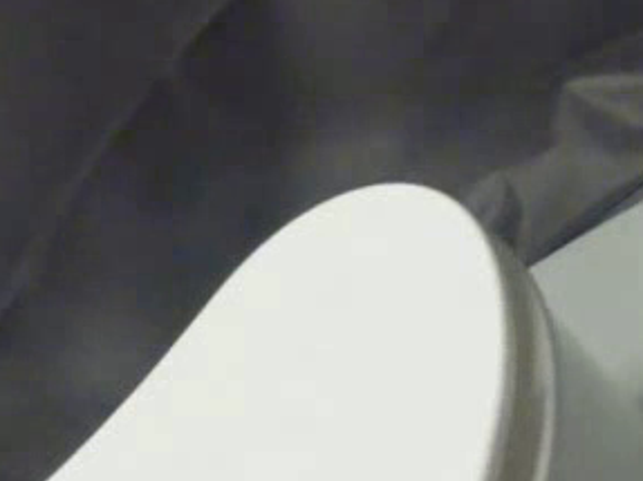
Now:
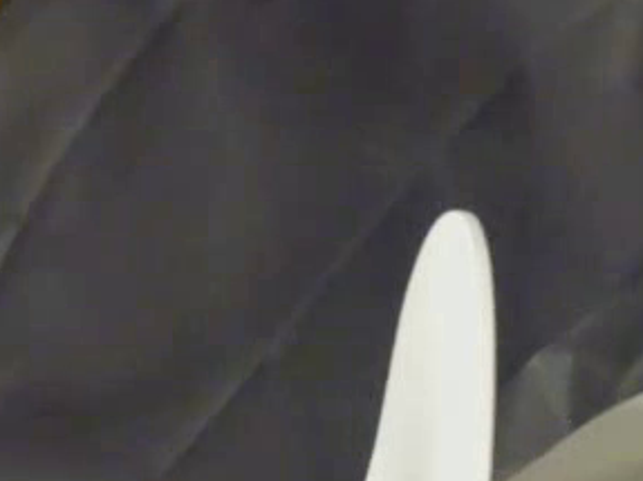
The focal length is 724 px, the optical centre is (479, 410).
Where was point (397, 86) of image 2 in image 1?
[130, 0]
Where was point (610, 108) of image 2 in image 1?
[345, 3]
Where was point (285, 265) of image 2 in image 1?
[31, 189]
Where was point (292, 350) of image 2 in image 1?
[46, 277]
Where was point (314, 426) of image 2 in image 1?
[80, 356]
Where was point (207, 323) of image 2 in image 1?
out of view
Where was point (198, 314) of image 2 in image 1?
out of view
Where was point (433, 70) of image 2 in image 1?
out of view
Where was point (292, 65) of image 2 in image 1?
out of view
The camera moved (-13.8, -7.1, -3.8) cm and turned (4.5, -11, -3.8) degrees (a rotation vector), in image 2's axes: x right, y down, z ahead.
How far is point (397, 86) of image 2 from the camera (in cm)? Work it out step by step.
In image 1: (130, 0)
Lens distortion: too large to triangulate
Estimated depth: about 75.2 cm
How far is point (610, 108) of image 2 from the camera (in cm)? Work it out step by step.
In image 1: (345, 3)
Lens distortion: too large to triangulate
Estimated depth: about 78.6 cm
